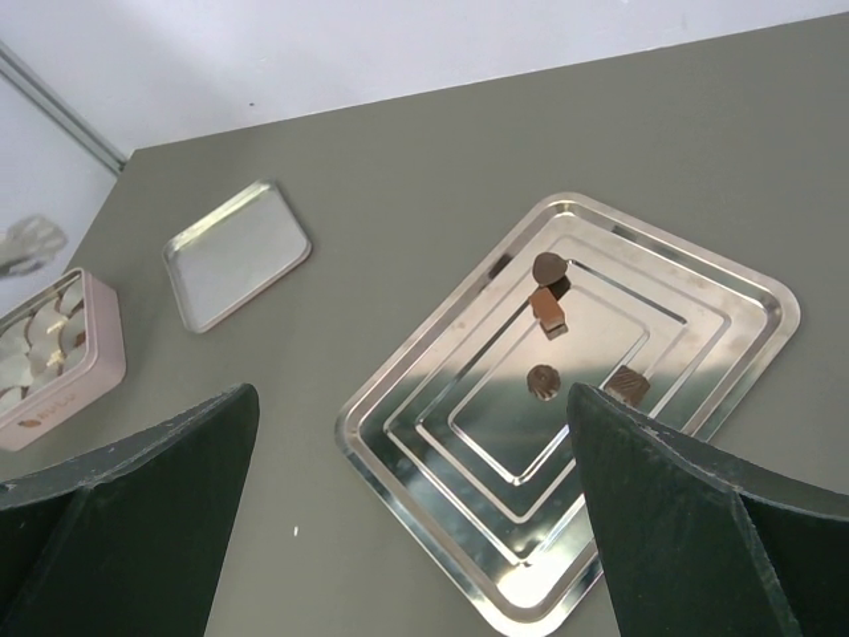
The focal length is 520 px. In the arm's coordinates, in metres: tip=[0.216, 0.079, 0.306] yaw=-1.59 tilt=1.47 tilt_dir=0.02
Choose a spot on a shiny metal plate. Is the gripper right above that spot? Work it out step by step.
Shiny metal plate: pixel (446, 431)
Spot straight below the gripper: (549, 559)
Error right in the image ≈ -0.076 m
Error up in the image ≈ 0.109 m
Image right, in the arm's axes = (cos(yaw), sin(yaw)) = (cos(-1.59), sin(-1.59)) = (-0.019, -1.000)
Image up, in the arm's axes = (-sin(yaw), cos(yaw)) = (1.000, -0.019)
Move = error right * image right + error up * image up = -0.076 * (-0.019, -1.000) + 0.109 * (1.000, -0.019) = (0.110, 0.074) m
Target = tip + move = (0.216, 0.079) + (0.110, 0.074) = (0.326, 0.153) m
Length of the move = sqrt(0.110^2 + 0.074^2) = 0.133 m
Lined up (within 0.02 m)? 0.133 >= 0.02, so no
